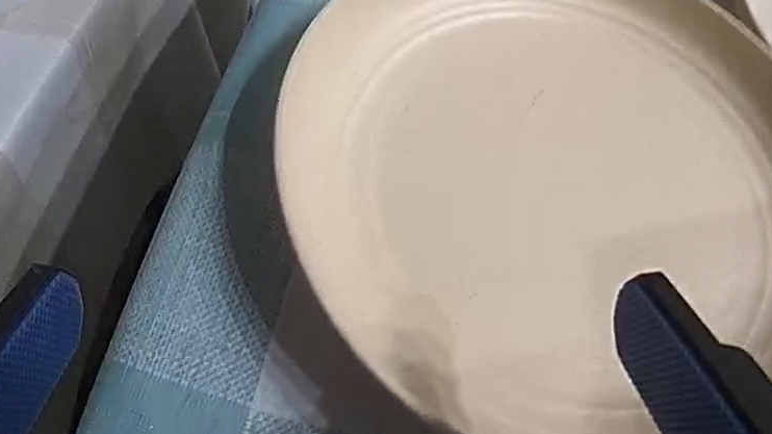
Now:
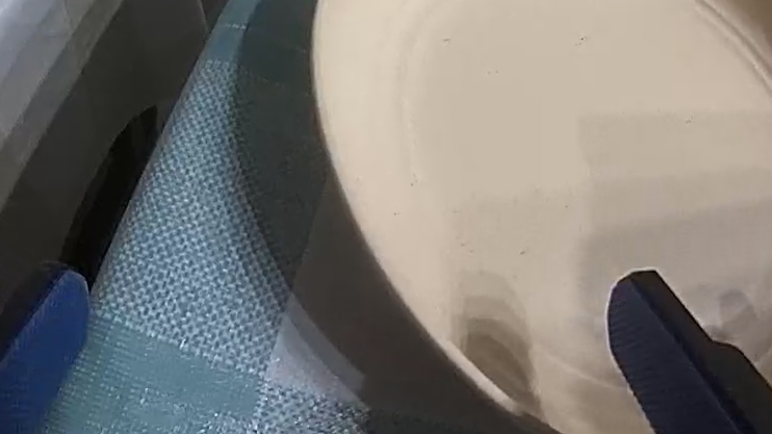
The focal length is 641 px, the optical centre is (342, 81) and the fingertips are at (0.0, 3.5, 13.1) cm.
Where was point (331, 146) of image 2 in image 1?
[294, 222]
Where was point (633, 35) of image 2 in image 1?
[588, 85]
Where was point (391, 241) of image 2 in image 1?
[347, 291]
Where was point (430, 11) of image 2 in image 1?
[389, 86]
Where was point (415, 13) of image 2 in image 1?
[375, 88]
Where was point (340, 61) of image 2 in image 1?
[303, 144]
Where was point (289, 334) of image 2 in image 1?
[271, 371]
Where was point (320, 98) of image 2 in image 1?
[284, 180]
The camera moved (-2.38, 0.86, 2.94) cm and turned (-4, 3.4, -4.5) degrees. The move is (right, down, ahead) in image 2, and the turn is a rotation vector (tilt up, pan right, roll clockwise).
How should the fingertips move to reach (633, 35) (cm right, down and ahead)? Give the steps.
Match in image 1: (588, 85)
Lens distortion: too large to triangulate
Estimated depth ≈ 22.4 cm
Right of the camera ≈ 11.0 cm
Down from the camera ≈ -1.7 cm
From the fingertips = (right, down, depth) − fingertips = (11.0, -1.7, 22.4) − (0.0, 3.5, 13.1) = (11.0, -5.2, 9.3) cm
Would the fingertips close on that exact spot? no
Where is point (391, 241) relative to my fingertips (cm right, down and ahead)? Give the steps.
Match in image 1: (347, 291)
Lens distortion: small
Corrected for the turn = (347, 291) rotated by (4, -3.4, 4.5) degrees = (295, 241)
Parallax in x = 295 − 391 = -96 px
Pixels from centre = 295 − 342 = -47 px
Depth = (focal length × move right − pixels from centre × move ahead) ÷ parallax = (641 × (-2.38) − (-47) × 2.94) ÷ (-96) = (-1525.58 − (-138.18)) ÷ (-96) = -1387.4 ÷ (-96) = 14.5 cm
Right of the camera = (x − centre x) × depth ÷ focal length = (391 − 342) × 14.5 ÷ 641 = 1.1 cm
Down from the camera = (y − centre y) × depth ÷ focal length = (241 − 81) × 14.5 ÷ 641 = 3.6 cm
From the fingertips = (right, down, depth) − fingertips = (1.1, 3.6, 14.5) − (0.0, 3.5, 13.1) = (1.1, 0.1, 1.4) cm
Would the fingertips close on that exact spot? maybe
